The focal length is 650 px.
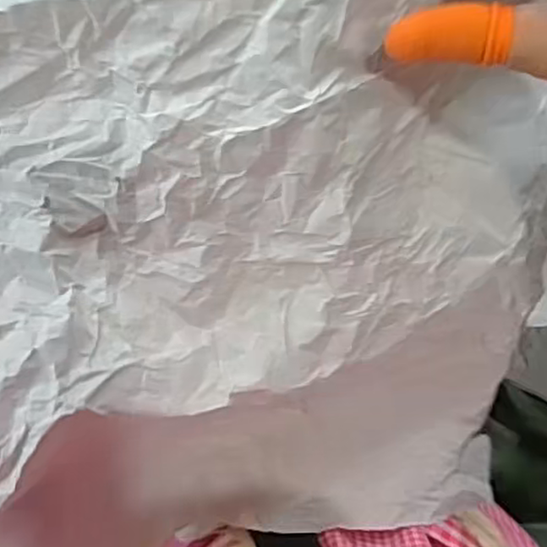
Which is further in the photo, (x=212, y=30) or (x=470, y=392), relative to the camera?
(x=470, y=392)

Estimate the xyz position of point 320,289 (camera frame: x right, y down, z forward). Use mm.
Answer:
(20, 6, 297)

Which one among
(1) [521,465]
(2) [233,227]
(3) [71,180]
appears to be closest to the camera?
(3) [71,180]

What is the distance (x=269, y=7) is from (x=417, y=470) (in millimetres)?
318

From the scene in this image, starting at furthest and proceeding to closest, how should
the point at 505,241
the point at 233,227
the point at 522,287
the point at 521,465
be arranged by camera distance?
the point at 521,465, the point at 522,287, the point at 505,241, the point at 233,227

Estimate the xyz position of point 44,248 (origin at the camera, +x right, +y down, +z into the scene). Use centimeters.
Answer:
(-8.9, -1.0, 24.6)

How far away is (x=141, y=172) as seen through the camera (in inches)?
9.58

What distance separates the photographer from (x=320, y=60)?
0.778 ft

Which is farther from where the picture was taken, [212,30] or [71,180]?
[71,180]

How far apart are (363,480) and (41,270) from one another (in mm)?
264

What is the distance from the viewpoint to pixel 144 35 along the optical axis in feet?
0.72

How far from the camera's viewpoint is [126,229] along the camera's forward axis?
0.26m

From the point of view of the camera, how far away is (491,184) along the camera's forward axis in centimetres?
31.7

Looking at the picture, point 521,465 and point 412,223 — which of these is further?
point 521,465

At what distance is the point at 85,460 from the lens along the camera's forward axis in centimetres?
30.7

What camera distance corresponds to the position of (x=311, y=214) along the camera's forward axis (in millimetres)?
274

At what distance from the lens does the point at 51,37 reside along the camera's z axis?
0.21 meters

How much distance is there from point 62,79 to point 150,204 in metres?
0.06

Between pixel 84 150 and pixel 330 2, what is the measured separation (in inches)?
4.18

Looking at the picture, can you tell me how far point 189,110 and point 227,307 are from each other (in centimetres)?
9.6

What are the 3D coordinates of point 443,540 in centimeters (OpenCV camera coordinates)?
(10.1, 15.8, 42.3)

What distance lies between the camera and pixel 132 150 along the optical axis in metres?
0.24

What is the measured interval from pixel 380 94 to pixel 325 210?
53mm
